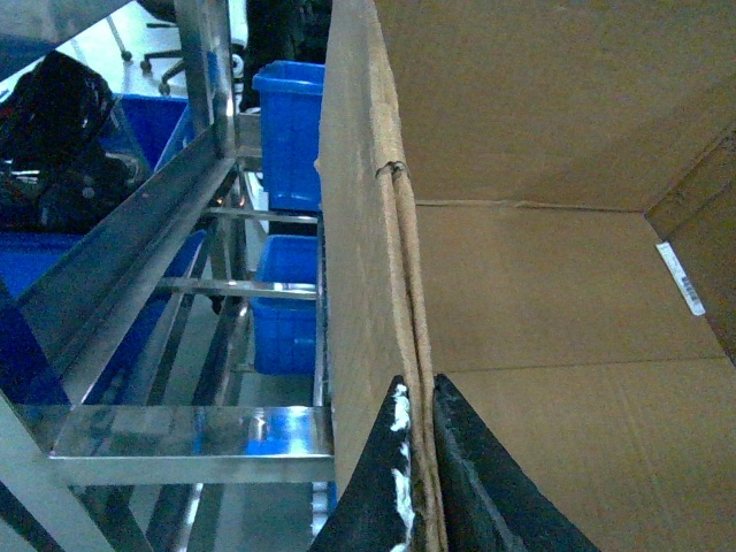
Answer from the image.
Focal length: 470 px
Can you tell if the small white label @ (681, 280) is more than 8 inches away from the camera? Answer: Yes.
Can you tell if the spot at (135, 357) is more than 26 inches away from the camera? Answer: No.
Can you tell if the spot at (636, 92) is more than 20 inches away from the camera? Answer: No.
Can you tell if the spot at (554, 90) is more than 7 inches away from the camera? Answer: Yes.
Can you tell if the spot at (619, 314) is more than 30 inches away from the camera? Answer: No.
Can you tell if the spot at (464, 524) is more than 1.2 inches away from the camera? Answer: Yes.
